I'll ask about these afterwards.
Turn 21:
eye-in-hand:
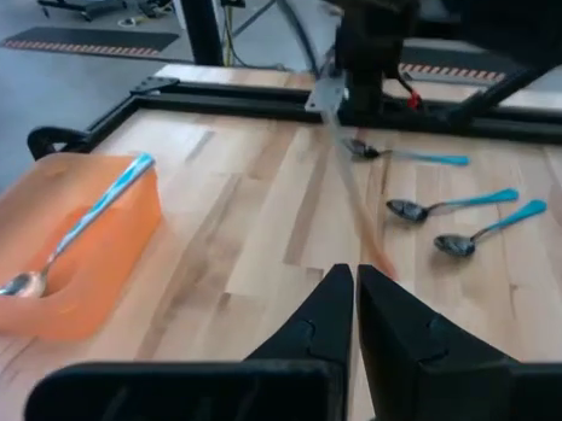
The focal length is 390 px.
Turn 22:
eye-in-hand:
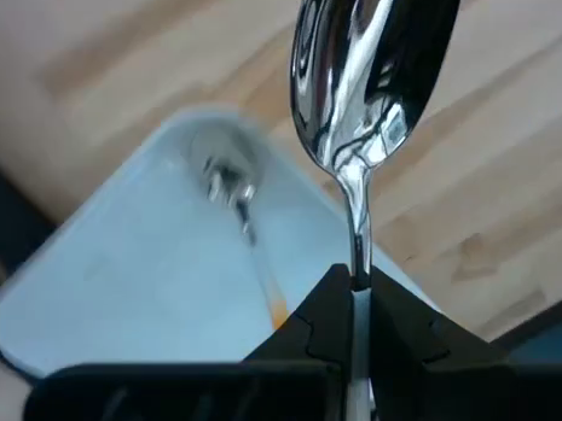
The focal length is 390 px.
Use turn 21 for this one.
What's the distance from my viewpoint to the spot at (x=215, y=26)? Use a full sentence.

The distance from the camera to the spot at (x=215, y=26) is 183 centimeters.

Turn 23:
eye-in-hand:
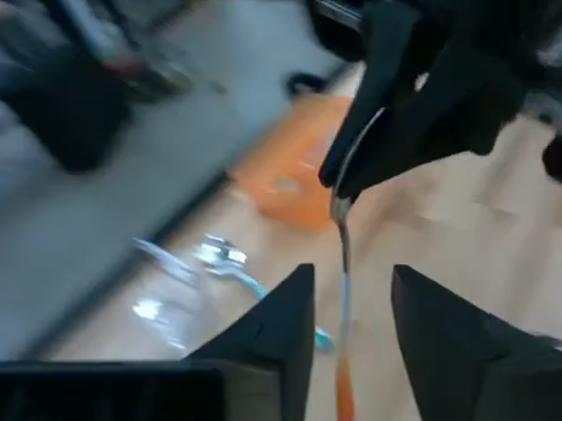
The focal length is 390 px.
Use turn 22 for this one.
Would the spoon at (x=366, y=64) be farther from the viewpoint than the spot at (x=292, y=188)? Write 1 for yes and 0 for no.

0

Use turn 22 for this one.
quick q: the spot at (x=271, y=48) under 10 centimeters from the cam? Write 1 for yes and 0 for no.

0

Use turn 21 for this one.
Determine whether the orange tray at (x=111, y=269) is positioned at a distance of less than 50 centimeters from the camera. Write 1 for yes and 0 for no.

1

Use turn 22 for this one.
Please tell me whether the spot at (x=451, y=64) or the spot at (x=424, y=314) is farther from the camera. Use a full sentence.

Checking the spot at (x=451, y=64) against the spot at (x=424, y=314), the farther from the camera turns out to be the spot at (x=451, y=64).

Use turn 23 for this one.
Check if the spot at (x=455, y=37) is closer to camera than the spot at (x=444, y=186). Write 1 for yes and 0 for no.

1

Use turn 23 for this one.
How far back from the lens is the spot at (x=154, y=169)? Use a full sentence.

The spot at (x=154, y=169) appears at a camera distance of 227 centimeters.

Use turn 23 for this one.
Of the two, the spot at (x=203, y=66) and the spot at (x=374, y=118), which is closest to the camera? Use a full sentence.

Comparing the spot at (x=203, y=66) with the spot at (x=374, y=118), the nearer to the camera is the spot at (x=374, y=118).

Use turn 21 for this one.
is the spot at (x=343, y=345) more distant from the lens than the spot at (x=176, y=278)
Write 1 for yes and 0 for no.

0

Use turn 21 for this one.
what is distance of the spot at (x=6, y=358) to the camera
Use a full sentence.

Looking through the camera, the spot at (x=6, y=358) is about 34 centimeters away.

